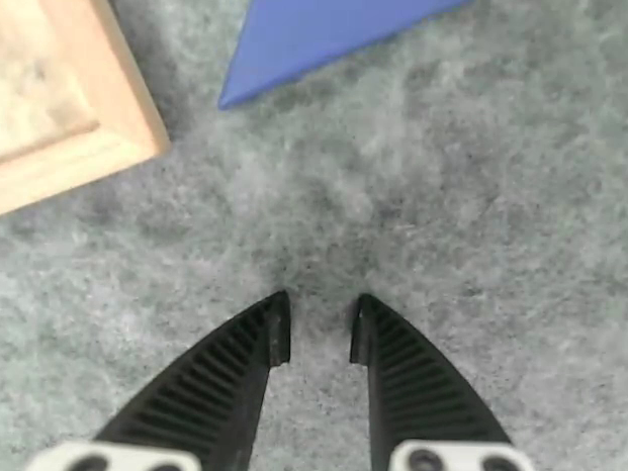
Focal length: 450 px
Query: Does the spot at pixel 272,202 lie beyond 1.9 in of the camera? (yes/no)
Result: yes
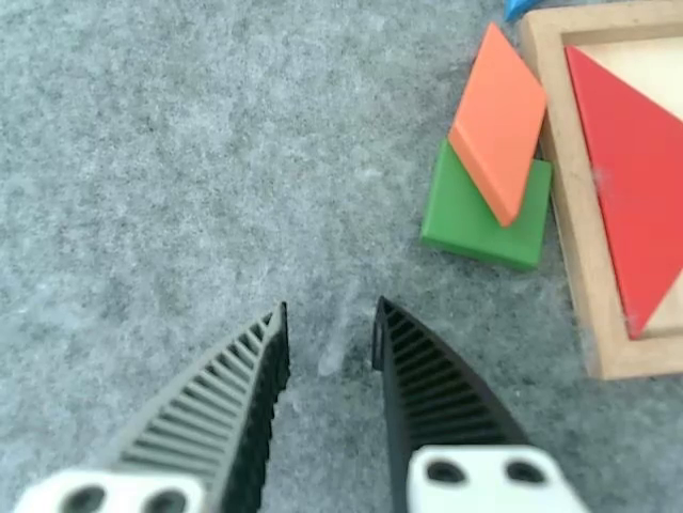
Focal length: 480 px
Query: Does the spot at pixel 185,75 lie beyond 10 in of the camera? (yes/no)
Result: no
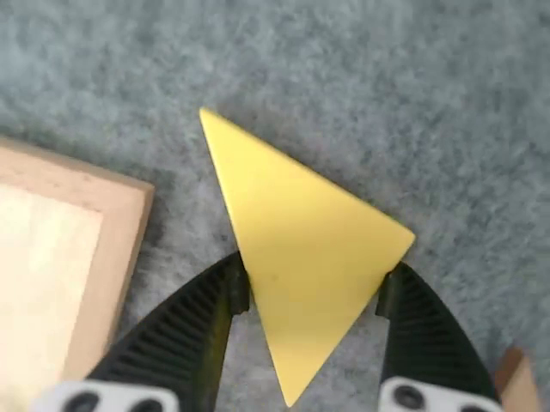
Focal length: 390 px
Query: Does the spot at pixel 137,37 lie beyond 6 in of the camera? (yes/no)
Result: no
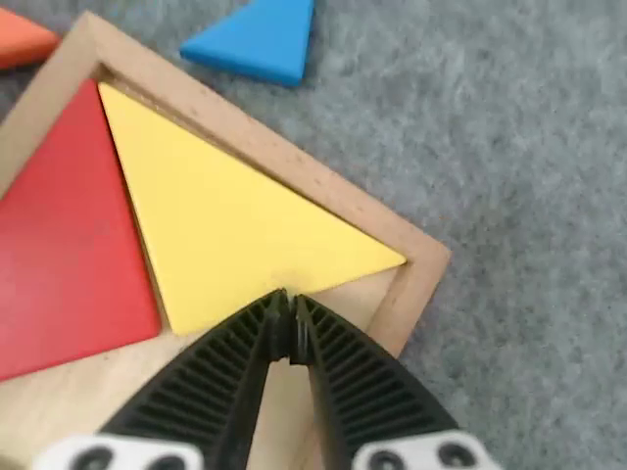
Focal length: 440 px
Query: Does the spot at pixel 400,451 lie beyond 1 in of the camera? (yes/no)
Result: yes
